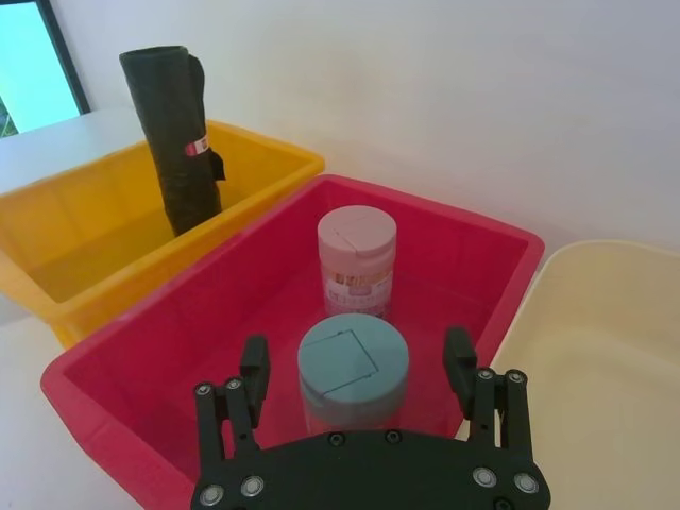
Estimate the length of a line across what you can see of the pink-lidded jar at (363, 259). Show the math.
Physical span ≈ 4.5 cm
Edge pixels: (320, 259), (395, 260)
Span in the image = sqrt((395 - 320)^2 + (260 - 259)^2) = 75 px
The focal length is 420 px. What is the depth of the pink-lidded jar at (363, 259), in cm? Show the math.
Depth = focal length * physical span / span in the image = 420 * 4.5 / 75 = 25.2 cm
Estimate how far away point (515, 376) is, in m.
0.149
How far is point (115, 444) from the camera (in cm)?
16.5
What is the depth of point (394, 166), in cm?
39.4
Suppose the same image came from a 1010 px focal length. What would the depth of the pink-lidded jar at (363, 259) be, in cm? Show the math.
Depth = focal length * physical span / span in the image = 1010 * 4.5 / 75 = 60.6 cm
